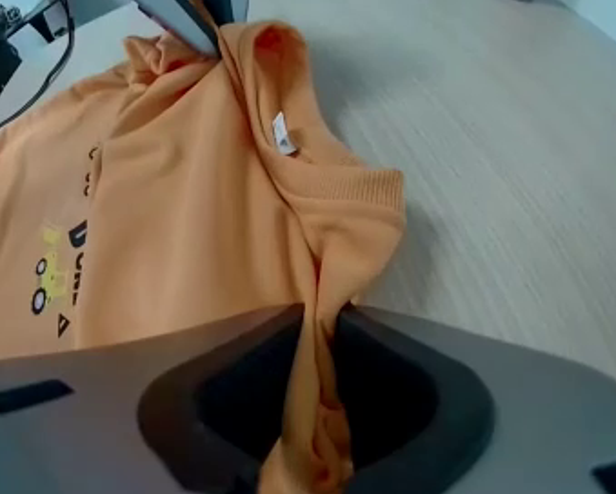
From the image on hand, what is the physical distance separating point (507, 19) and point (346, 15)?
0.702ft

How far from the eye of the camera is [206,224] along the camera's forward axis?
13.2 cm

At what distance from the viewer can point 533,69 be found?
0.185 metres

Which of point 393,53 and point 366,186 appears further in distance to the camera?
point 393,53

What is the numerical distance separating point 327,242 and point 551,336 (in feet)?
0.462

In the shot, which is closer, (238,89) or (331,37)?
(238,89)

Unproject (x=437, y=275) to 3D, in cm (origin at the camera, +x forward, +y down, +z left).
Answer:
(14.9, 1.8, -7.2)

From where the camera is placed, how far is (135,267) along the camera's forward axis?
0.447 feet

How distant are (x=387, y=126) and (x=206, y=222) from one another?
0.472 ft

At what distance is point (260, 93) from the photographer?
15.2 cm

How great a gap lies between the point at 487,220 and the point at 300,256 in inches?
4.67

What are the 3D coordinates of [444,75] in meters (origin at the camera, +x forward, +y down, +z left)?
(0.195, -0.147, -0.123)

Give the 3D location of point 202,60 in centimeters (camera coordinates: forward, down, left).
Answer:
(17.8, -14.4, 8.8)

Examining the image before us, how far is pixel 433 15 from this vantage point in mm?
228

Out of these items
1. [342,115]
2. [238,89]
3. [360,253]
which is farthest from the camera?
[342,115]

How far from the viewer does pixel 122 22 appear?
1.002 feet

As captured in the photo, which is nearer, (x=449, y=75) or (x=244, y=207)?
(x=244, y=207)

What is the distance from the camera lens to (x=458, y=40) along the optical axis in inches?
8.23

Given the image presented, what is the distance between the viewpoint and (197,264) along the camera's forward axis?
5.02 inches

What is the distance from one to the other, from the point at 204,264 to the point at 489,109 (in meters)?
0.234

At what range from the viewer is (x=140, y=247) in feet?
0.455

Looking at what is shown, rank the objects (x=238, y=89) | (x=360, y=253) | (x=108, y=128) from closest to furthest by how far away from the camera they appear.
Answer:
1. (x=360, y=253)
2. (x=238, y=89)
3. (x=108, y=128)

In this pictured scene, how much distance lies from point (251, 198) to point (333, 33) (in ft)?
0.736
